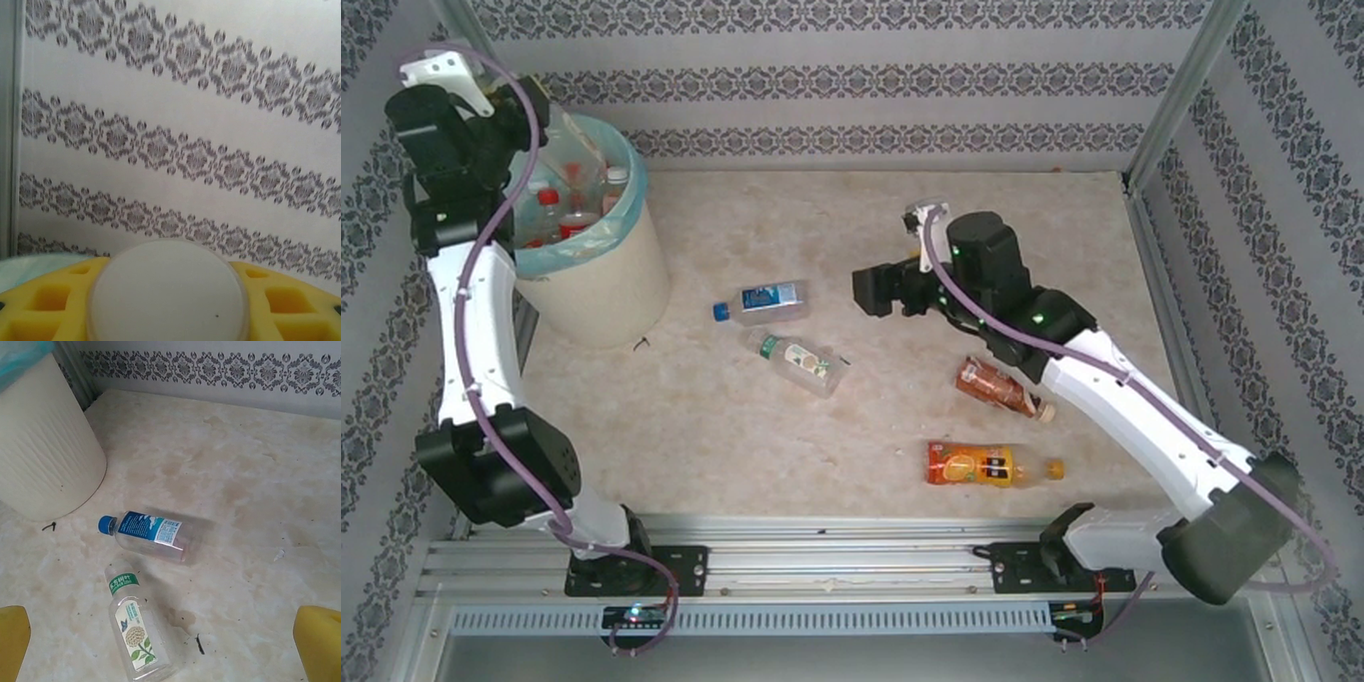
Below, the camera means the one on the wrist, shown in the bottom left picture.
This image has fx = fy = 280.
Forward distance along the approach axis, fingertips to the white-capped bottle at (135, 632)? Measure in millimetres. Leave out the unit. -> 161
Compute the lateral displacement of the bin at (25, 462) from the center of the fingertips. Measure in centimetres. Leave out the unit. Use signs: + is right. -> -20.6
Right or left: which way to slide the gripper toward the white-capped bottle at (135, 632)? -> left
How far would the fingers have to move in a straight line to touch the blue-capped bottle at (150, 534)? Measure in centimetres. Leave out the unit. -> 30.3
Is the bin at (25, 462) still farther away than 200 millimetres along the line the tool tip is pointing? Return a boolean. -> true
